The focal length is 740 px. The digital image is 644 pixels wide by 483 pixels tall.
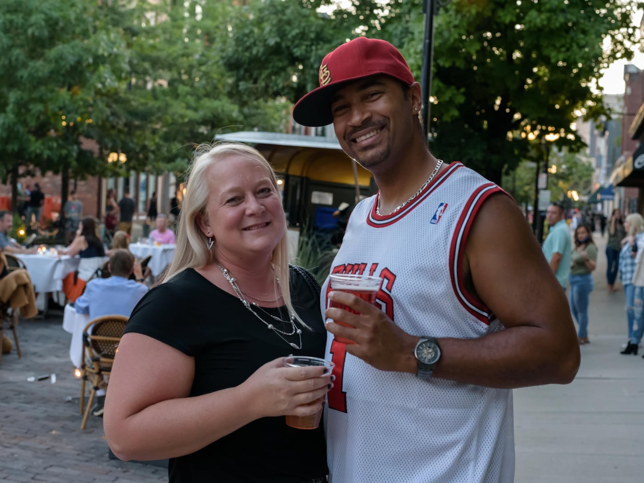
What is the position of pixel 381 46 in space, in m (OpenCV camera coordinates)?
(0.17, -0.57, 2.16)

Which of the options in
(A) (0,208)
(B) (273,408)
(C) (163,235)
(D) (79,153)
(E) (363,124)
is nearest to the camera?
(B) (273,408)

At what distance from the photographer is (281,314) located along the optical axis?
235 centimetres

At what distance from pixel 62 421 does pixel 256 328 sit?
5.26 m

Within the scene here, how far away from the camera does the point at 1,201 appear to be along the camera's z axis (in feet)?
93.3

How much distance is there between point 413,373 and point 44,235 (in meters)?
17.7

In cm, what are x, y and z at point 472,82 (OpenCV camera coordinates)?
(345, -365, 1713)

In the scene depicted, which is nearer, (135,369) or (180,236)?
(135,369)

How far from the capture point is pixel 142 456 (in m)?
1.94

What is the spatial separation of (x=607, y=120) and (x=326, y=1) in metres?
7.68

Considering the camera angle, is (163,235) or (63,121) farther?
(63,121)

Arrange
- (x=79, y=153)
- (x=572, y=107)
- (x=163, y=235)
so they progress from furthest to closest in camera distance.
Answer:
(x=79, y=153), (x=572, y=107), (x=163, y=235)

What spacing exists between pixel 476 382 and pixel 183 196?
1.10m

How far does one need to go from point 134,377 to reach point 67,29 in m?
20.4

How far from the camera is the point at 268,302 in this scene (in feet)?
7.75

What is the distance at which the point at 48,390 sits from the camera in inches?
308

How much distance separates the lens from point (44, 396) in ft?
24.8

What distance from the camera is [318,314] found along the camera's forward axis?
249 cm

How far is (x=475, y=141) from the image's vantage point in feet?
56.4

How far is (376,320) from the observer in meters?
1.74

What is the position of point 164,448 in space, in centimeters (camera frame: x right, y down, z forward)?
(-40, 53, 191)

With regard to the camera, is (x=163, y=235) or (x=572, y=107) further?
(x=572, y=107)

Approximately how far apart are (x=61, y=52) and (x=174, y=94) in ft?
33.7
